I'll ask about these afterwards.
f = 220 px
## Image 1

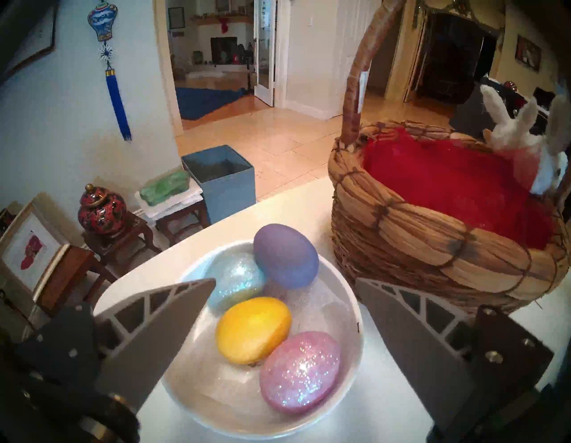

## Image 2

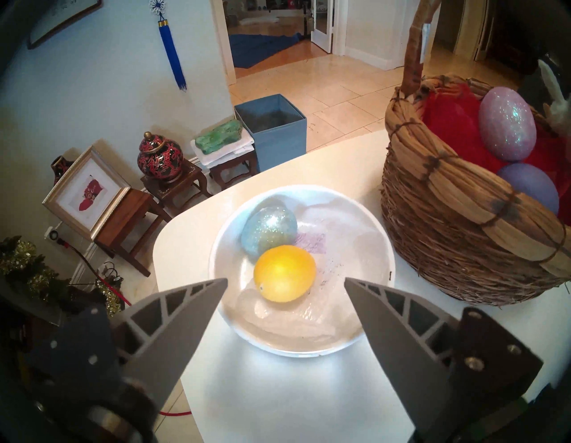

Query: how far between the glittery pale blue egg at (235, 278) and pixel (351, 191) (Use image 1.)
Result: From the glittery pale blue egg at (235, 278) to pixel (351, 191) it is 10.3 cm.
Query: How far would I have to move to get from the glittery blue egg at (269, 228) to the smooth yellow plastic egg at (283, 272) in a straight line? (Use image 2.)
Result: Measured in 3D, the distance from the glittery blue egg at (269, 228) to the smooth yellow plastic egg at (283, 272) is 4.3 cm.
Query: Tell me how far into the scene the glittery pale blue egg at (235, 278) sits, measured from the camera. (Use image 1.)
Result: Measured from the camera, the glittery pale blue egg at (235, 278) is 15.7 cm away.
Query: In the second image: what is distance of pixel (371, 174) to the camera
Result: Measured from the camera, pixel (371, 174) is 27.4 cm away.
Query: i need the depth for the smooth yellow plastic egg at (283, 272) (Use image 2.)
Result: The depth of the smooth yellow plastic egg at (283, 272) is 15.3 cm.
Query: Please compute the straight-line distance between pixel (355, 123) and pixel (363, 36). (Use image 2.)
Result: As the crow flies, pixel (355, 123) to pixel (363, 36) is 169.9 cm.
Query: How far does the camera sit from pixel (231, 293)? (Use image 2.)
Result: The camera is separated from pixel (231, 293) by 16.2 cm.
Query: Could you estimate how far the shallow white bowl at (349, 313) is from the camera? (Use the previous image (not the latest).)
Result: The shallow white bowl at (349, 313) appears at a camera distance of 14.8 cm.
